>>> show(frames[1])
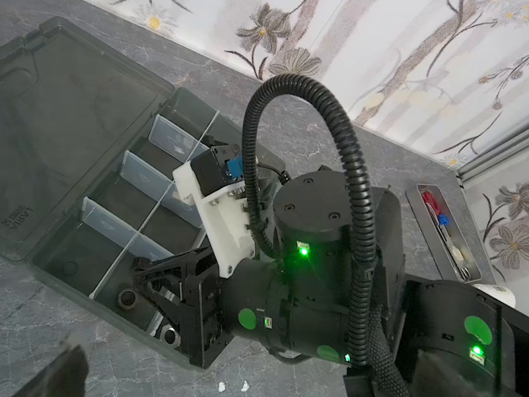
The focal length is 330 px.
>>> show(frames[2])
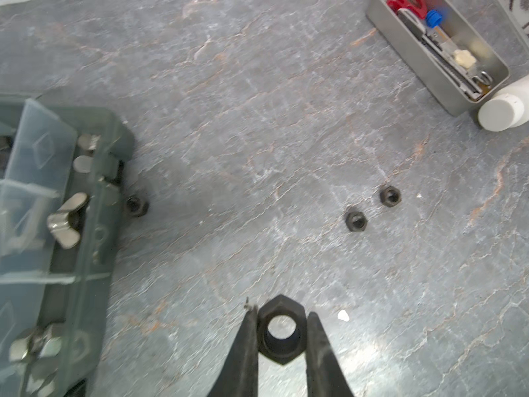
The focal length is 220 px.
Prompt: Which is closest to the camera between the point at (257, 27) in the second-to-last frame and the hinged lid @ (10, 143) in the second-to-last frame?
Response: the hinged lid @ (10, 143) in the second-to-last frame

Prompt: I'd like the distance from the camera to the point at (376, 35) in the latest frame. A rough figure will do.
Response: 310 mm

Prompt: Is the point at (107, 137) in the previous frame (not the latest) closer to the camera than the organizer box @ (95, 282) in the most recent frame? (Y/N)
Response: N

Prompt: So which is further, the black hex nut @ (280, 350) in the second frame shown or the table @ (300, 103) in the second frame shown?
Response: the table

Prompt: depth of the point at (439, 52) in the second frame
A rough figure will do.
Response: 278 mm

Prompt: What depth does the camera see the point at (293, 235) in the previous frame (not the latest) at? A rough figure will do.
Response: 176 mm

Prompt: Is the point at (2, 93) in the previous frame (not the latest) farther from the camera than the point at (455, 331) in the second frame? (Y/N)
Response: Y

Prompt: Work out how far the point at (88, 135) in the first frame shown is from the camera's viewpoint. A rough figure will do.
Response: 416 mm

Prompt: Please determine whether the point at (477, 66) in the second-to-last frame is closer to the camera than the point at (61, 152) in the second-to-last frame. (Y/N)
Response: N

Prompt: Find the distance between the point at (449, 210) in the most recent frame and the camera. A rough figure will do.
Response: 257 mm

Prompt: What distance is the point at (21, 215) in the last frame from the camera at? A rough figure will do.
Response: 212 mm

